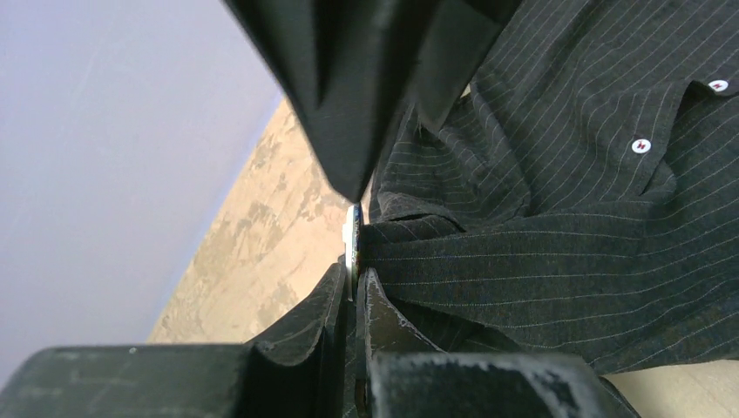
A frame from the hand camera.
The distance from the camera to the garment near (540, 226) is 20.3 centimetres.
The distance from the camera to pixel (100, 173) is 52.2 centimetres.
The distance from the camera to pixel (318, 266) is 47.6 centimetres.
